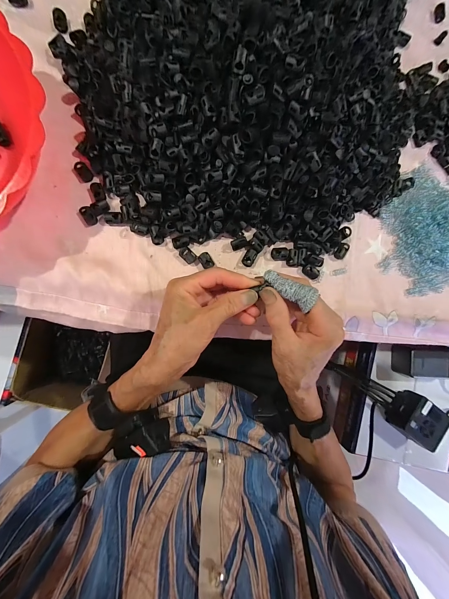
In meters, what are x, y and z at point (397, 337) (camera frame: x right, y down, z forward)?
(0.239, 0.053, 0.330)

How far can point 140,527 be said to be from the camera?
0.609ft

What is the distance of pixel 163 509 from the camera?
20.1cm

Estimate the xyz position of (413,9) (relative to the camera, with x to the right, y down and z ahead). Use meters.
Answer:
(0.268, -0.412, 0.339)

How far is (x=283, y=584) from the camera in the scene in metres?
0.17

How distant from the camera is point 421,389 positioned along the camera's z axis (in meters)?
0.49

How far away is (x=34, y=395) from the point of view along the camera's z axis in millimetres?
580

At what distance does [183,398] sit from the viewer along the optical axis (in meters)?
0.31

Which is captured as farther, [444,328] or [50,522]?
[444,328]

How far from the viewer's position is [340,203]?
0.28m

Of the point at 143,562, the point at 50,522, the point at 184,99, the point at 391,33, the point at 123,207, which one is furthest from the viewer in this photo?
the point at 391,33

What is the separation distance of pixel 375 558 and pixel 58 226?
475 mm

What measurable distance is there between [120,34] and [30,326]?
57.2 centimetres

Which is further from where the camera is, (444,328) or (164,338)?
(444,328)

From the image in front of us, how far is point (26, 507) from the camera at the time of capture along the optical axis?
0.21 metres

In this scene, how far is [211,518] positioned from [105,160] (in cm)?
36.4

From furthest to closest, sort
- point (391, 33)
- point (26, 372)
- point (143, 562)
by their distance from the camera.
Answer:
point (26, 372)
point (391, 33)
point (143, 562)

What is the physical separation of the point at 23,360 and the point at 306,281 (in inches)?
25.56

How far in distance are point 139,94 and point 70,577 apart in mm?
404

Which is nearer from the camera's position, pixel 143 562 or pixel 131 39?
pixel 143 562

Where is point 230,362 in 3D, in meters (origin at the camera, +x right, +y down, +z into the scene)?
(0.011, 0.115, 0.438)

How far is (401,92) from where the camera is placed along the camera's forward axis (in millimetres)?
323

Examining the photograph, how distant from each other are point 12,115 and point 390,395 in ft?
2.38
